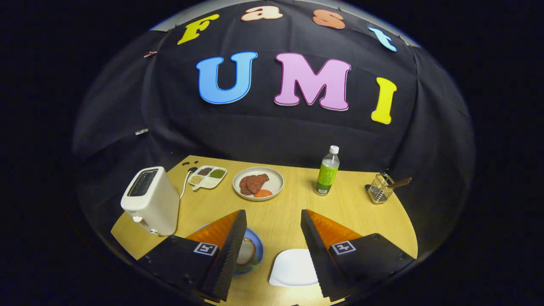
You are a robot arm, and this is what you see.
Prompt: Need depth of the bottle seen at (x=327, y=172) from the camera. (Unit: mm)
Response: About 435 mm from the camera.

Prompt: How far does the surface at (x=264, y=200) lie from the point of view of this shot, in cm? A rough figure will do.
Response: Roughly 47 cm from the viewpoint.

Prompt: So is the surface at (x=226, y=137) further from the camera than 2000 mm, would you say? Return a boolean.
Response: false

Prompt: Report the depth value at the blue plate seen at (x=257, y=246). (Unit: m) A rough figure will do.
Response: Somewhere near 0.29 m.

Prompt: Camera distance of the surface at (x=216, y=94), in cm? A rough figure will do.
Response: Roughly 58 cm from the viewpoint.

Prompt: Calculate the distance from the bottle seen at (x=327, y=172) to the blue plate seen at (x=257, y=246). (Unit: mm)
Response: The distance is about 334 mm.

